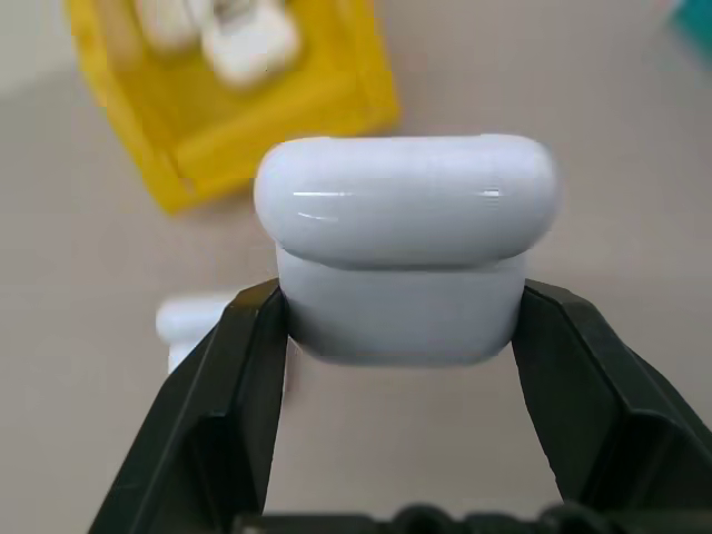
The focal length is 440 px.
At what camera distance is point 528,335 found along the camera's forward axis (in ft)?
0.281

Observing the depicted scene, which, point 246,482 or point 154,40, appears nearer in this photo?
point 246,482

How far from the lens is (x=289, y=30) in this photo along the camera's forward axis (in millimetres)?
200

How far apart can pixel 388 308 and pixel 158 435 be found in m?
0.044

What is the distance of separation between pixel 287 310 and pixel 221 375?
0.027 m

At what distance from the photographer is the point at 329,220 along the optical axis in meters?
0.073

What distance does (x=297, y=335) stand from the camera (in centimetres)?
9.1

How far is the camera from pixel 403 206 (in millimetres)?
72

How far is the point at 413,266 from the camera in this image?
0.078 meters

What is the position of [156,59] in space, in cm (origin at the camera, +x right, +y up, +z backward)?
(-9.7, 10.2, -21.0)

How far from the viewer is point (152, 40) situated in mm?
209

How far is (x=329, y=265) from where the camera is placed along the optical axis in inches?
3.15

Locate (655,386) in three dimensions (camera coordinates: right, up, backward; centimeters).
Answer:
(4.4, -1.7, -6.3)

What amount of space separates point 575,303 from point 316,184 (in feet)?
0.166

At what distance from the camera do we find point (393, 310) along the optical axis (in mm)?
84

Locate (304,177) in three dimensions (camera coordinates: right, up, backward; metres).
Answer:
(-0.009, 0.015, -0.074)

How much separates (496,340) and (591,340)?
21mm

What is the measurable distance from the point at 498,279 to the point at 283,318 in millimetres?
43

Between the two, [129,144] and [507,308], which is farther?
[129,144]

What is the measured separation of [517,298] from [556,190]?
0.023 meters
